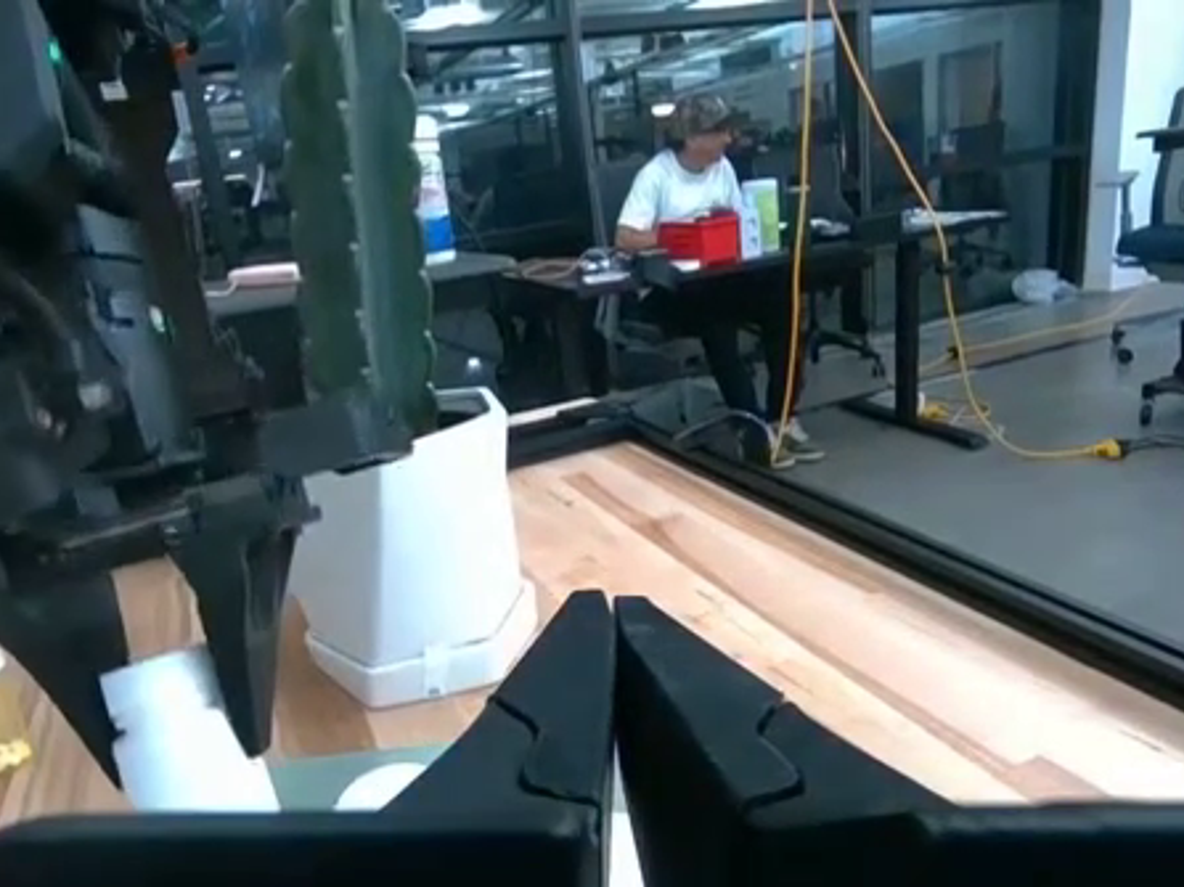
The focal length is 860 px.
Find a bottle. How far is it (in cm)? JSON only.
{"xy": [186, 766], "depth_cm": 24.1}
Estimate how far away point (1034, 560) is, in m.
2.25
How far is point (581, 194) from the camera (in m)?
3.54
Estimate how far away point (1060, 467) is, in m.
2.81
